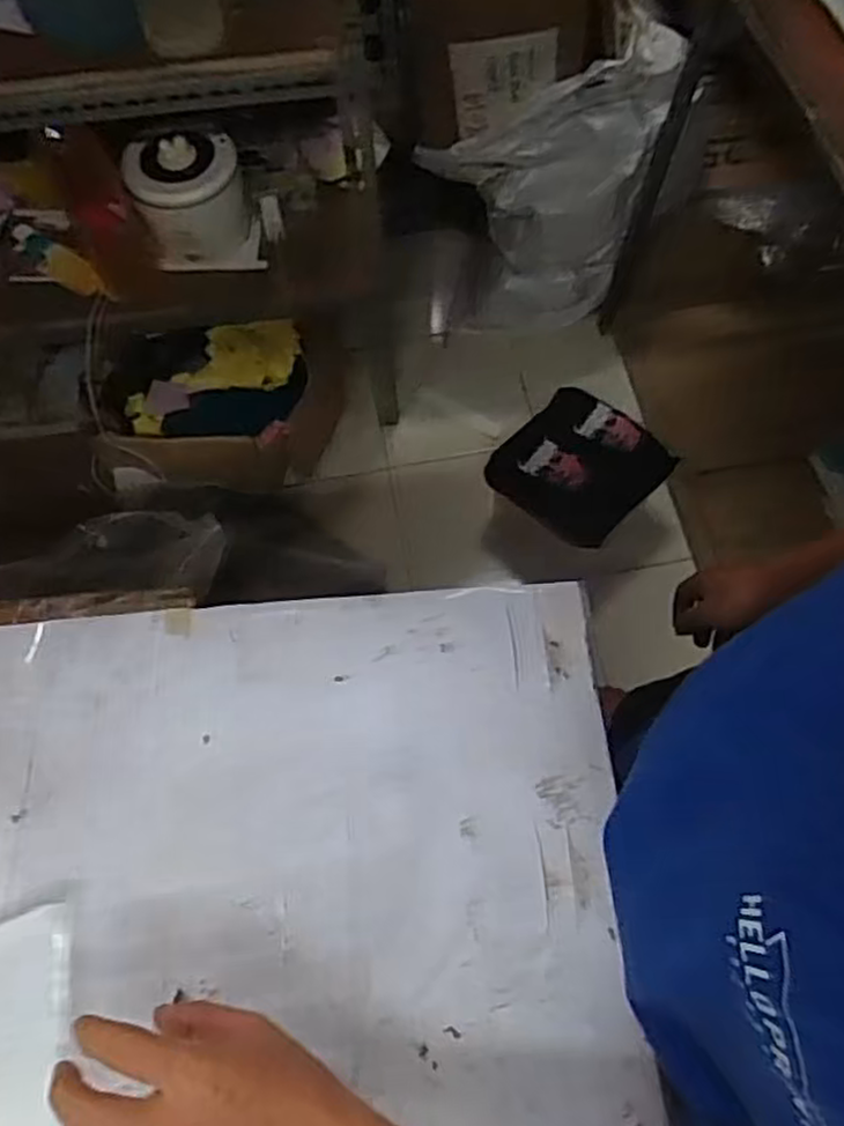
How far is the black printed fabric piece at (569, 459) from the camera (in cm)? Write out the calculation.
Opposite edges: (528, 516), (628, 415)
Physical size ≈ 23.9 cm
Size in the image = sqrt((628 - 528)^2 + (516 - 415)^2) = 142 px
Focal length ≈ 820 px
Distance from the camera = focal length * physical size / size in the image = 820 * 23.9 / 142 = 138.0 cm
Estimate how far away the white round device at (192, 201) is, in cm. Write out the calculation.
Opposite edges: (125, 148), (262, 268)
Physical size ≈ 27.2 cm
Size in the image = sqrt((262 - 125)^2 + (268 - 148)^2) = 182 px
Distance from the camera = focal length * physical size / size in the image = 820 * 27.2 / 182 = 122.5 cm
